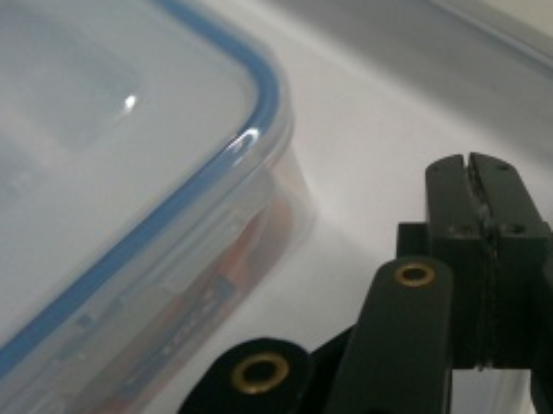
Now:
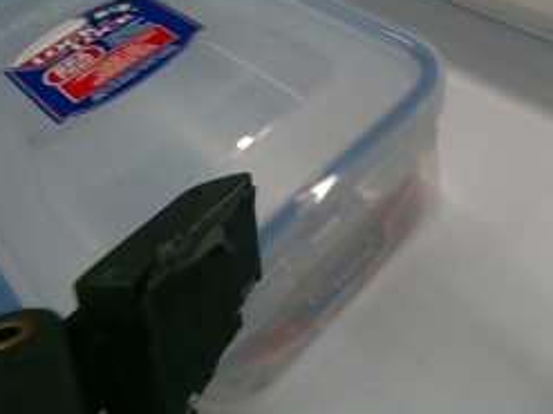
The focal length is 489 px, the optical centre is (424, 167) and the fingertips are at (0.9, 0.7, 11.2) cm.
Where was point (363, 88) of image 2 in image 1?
[180, 112]
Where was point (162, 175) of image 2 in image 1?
out of view
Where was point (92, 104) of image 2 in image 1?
out of view
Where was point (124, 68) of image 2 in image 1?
out of view
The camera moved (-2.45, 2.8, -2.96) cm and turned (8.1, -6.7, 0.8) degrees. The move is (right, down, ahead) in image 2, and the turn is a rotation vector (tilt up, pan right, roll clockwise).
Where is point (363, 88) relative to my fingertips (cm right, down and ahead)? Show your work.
Same point in image 1: (180, 112)
Lens distortion: small
With the camera's turn undone = (180, 112) rotated by (-8.1, 6.7, -0.8) degrees = (249, 185)
Shift in x = 249 − 363 = -114 px
Pixels from centre = 249 − 424 = -175 px
Depth = (focal length × move right − pixels from centre × move ahead) ÷ shift = (489 × (-2.45) − (-175) × (-2.96)) ÷ (-114) = (-1198.05 − 518) ÷ (-114) = -1716.05 ÷ (-114) = 15.1 cm
Right of the camera = (x − centre x) × depth ÷ focal length = (363 − 424) × 15.1 ÷ 489 = -1.9 cm
Down from the camera = (y − centre y) × depth ÷ focal length = (88 − 167) × 15.1 ÷ 489 = -2.4 cm
Offset = (right, down, depth) − fingertips = (-1.9, -2.4, 15.1) − (0.9, 0.7, 11.2) = (-2.8, -3.1, 3.9) cm
Would the fingertips close on that exact spot? no
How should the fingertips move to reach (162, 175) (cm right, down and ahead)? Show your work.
Same point in image 1: out of view, so can't triangulate
Depth by eye ≈ 13.6 cm
Right of the camera = (x − centre x) × depth ÷ focal length = (162 − 424) × 13.6 ÷ 489 = -7.3 cm
Down from the camera = (y − centre y) × depth ÷ focal length = (175 − 167) × 13.6 ÷ 489 = 0.2 cm
Offset = (right, down, depth) − fingertips = (-7.3, 0.2, 13.6) − (0.9, 0.7, 11.2) = (-8.2, -0.5, 2.4) cm
Would the fingertips close on that exact spot? no
